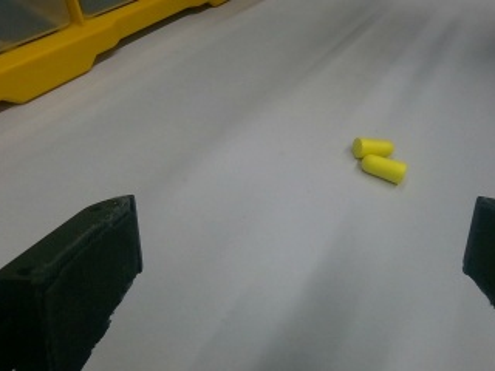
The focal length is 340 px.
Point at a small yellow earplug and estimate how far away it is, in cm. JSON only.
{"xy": [379, 166], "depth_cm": 19.4}
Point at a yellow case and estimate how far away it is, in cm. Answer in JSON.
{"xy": [31, 68], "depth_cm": 19.7}
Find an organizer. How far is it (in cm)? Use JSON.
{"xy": [22, 44], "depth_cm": 20.1}
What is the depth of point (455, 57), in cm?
31.1
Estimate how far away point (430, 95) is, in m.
0.27
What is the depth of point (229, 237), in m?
0.17
